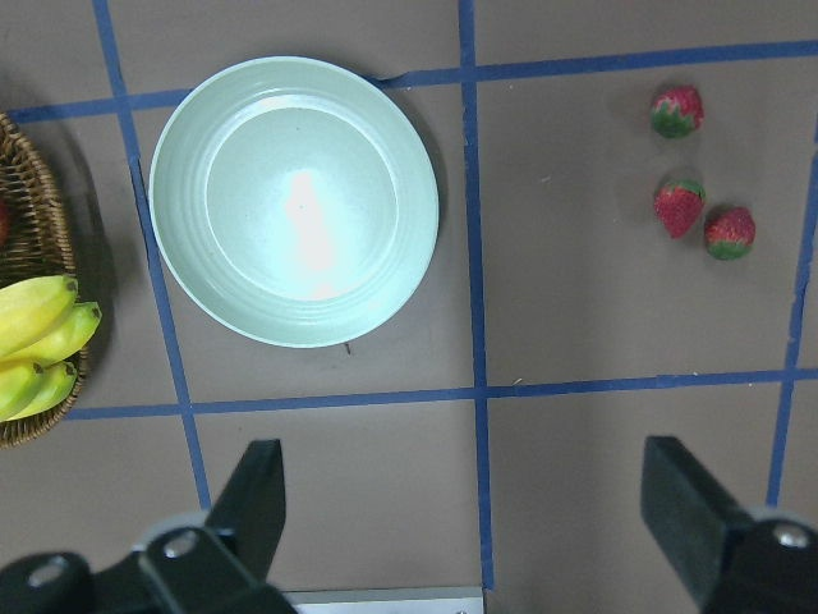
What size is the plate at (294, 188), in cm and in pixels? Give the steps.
Actual span ≈ 19.5 cm
Edge pixels: (293, 58), (293, 346)
Span in the image = 346 - 58 = 288 px
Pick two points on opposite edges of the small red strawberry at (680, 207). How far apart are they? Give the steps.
Actual span ≈ 3.0 cm
Edge pixels: (658, 192), (696, 218)
Span in the image = sqrt((696 - 658)^2 + (218 - 192)^2) = 46 px
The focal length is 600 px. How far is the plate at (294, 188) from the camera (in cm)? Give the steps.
Depth = focal length * actual span / span in the image = 600 * 19.5 / 288 = 40.6 cm
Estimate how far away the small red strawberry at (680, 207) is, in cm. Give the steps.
Depth = focal length * actual span / span in the image = 600 * 3.0 / 46 = 39.1 cm
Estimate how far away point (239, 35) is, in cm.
39.5
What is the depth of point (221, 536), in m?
0.11
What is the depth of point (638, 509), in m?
0.50
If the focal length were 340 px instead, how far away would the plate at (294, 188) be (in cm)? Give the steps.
Depth = focal length * actual span / span in the image = 340 * 19.5 / 288 = 23.0 cm
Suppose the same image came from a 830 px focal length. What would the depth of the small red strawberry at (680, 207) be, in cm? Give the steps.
Depth = focal length * actual span / span in the image = 830 * 3.0 / 46 = 54.1 cm
